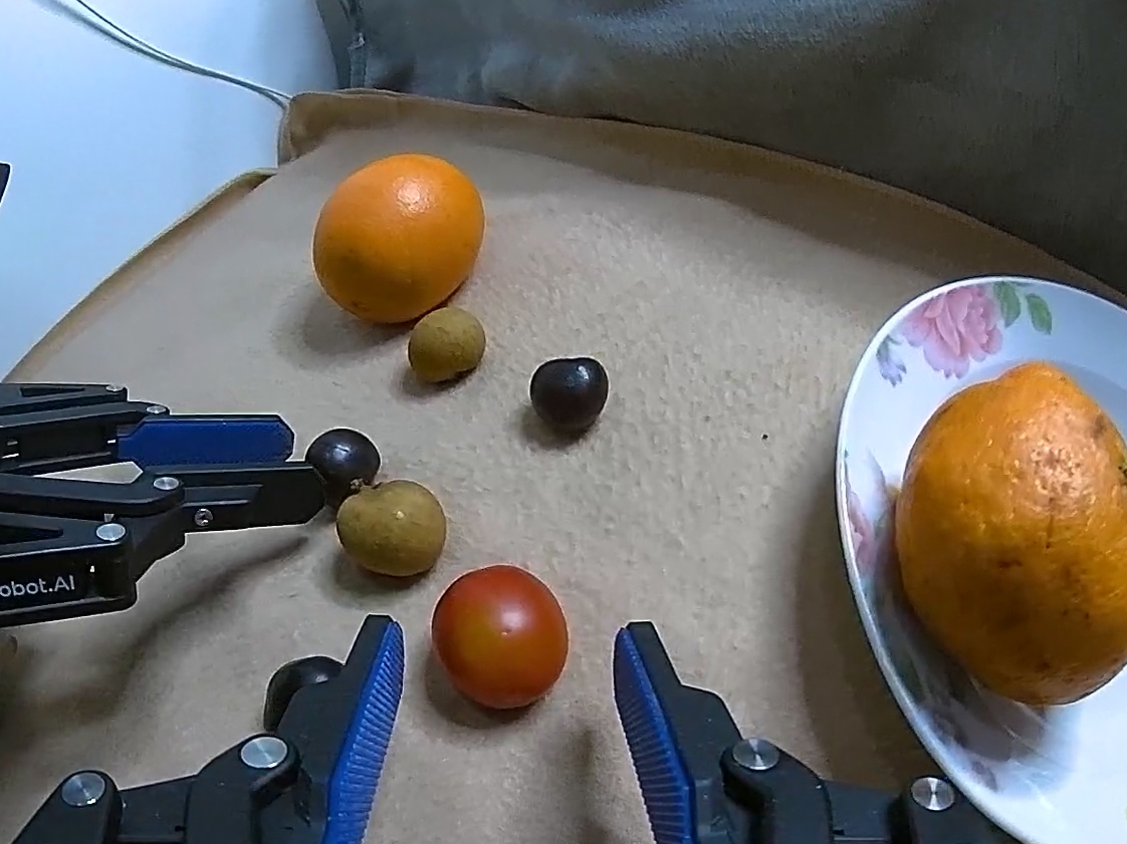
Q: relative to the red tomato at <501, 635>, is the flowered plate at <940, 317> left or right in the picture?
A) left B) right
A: B
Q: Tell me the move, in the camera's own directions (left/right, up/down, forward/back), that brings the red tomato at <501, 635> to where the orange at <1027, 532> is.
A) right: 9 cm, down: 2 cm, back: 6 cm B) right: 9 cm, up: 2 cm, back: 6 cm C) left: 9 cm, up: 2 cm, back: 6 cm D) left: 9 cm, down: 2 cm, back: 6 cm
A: B
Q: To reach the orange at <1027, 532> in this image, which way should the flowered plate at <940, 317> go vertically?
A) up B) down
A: B
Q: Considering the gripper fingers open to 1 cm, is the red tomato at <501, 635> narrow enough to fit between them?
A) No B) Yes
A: A
